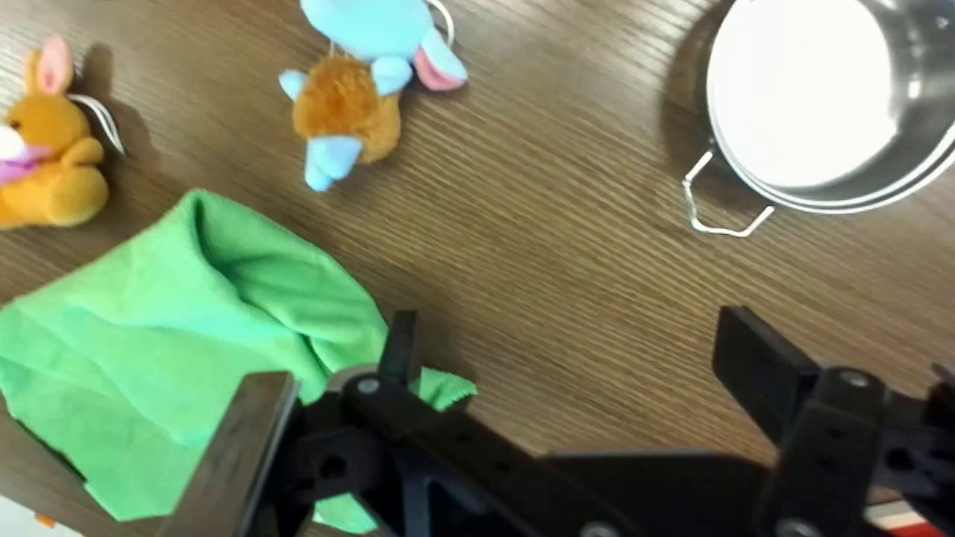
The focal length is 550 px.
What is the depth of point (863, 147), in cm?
23.3
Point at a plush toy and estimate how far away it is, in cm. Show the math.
Location: (346, 118)
Endpoints: (294, 106), (435, 26)
Apparent size = sqrt((435 - 294)**2 + (106 - 26)**2) = 162 px
Real size ~ 6.5 cm
Depth = focal length * real size / apparent size = 550 * 6.5 / 162 = 22.1 cm
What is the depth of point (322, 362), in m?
0.266
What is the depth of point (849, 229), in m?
0.241
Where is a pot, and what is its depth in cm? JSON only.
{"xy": [830, 69], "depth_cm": 22.8}
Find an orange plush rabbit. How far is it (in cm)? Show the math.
Location: (54, 191)
Endpoints: (54, 39), (54, 225)
Apparent size = 225 - 39 = 186 px
Real size ~ 8.2 cm
Depth = focal length * real size / apparent size = 550 * 8.2 / 186 = 24.2 cm
